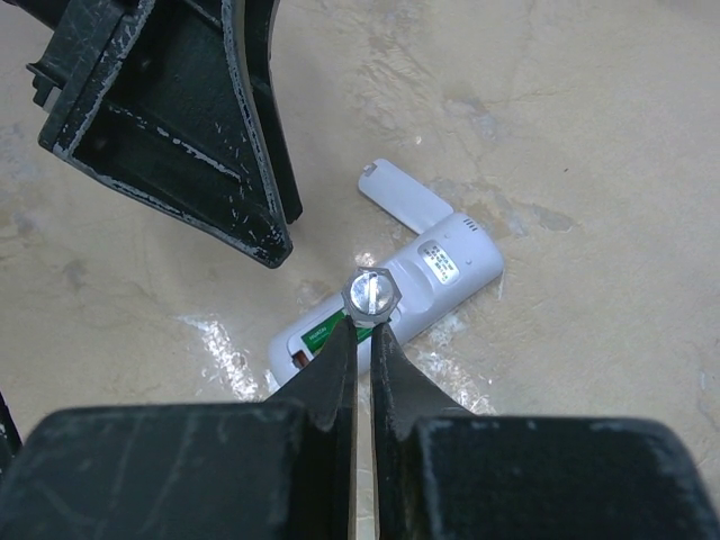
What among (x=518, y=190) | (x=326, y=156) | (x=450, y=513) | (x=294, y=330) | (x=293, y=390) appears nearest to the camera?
(x=450, y=513)

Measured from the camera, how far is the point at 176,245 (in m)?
0.285

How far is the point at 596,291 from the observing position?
251mm

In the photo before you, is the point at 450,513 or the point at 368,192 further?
the point at 368,192

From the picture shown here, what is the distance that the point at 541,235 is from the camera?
0.265 meters

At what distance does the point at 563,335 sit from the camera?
9.65 inches

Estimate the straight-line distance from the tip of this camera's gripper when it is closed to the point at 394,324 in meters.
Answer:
0.088

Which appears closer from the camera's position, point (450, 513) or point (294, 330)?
point (450, 513)

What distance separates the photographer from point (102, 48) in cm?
12.6

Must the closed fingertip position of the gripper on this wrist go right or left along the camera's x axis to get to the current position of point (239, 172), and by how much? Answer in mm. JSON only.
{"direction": "left", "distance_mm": 44}

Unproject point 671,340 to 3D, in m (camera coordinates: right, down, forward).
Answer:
(0.165, 0.035, 0.239)

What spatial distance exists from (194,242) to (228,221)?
0.449ft

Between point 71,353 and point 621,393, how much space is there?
0.318 meters

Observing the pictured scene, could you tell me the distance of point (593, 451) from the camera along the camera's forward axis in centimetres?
3.2

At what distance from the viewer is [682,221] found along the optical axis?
0.853 feet

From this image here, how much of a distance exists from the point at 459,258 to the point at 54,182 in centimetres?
28.6

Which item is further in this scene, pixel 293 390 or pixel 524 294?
pixel 524 294

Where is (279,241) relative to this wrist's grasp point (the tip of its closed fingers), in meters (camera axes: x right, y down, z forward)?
(-0.032, -0.031, 0.018)

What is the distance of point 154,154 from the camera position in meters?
0.150

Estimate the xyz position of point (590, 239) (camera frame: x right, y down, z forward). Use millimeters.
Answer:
(131, -23, 262)

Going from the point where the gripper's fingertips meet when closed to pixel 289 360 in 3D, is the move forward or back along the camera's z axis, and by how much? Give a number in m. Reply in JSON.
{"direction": "forward", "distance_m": 0.085}

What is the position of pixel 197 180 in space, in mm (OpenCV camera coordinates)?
(-60, -34, 155)

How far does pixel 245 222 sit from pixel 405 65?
0.699ft

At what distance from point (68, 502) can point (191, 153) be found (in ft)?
0.457

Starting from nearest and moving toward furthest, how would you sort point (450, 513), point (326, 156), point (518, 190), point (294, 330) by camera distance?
point (450, 513)
point (294, 330)
point (518, 190)
point (326, 156)

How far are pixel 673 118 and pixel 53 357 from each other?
419mm

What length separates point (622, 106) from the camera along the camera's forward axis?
0.289m
